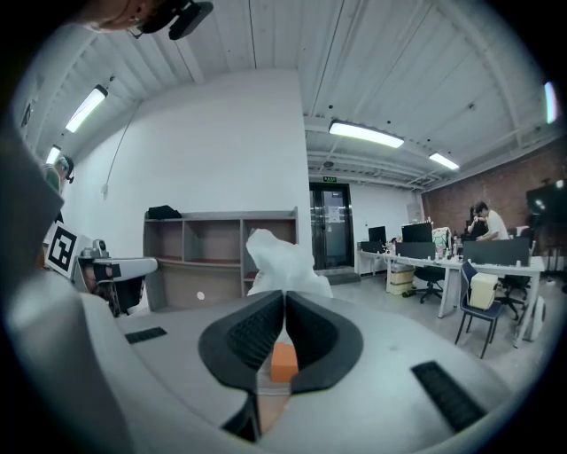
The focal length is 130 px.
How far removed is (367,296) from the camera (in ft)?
6.883

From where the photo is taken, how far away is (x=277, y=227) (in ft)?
2.372

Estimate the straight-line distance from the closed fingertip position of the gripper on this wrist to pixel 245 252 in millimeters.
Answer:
536

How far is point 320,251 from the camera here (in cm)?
339.0

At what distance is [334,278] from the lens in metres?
3.009

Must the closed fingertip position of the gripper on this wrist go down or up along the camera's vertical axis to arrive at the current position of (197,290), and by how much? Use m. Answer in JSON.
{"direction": "down", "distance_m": 0.339}

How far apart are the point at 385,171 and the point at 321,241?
2.572m

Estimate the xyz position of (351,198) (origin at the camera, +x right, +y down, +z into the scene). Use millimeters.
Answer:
(1835, -725, 3475)

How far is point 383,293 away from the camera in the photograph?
2.099 metres

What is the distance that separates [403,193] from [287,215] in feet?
16.247

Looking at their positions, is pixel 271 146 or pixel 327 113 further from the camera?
pixel 327 113

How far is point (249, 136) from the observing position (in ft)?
2.488

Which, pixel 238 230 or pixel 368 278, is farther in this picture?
pixel 368 278

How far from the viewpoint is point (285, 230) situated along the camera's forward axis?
0.722 metres

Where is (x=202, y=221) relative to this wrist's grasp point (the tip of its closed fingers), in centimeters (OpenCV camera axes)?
(-40.3, -6.7, 49.0)

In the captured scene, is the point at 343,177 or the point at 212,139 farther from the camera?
the point at 343,177

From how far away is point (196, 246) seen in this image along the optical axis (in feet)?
2.168

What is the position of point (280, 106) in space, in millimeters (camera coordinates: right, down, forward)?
(-38, -869, 800)

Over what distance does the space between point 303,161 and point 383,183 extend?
370.7 centimetres

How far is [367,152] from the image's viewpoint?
7.634ft

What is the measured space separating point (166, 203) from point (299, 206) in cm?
85.2

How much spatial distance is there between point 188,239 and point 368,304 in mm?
2572

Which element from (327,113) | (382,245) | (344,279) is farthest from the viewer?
(344,279)

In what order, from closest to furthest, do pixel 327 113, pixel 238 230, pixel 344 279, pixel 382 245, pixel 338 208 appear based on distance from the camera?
pixel 238 230
pixel 327 113
pixel 382 245
pixel 344 279
pixel 338 208

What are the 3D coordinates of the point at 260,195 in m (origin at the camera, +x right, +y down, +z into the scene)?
(-0.142, -0.159, 0.726)

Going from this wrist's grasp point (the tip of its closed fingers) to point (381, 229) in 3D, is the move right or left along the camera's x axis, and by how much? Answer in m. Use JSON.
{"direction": "right", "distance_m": 2.071}

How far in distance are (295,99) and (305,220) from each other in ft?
3.143
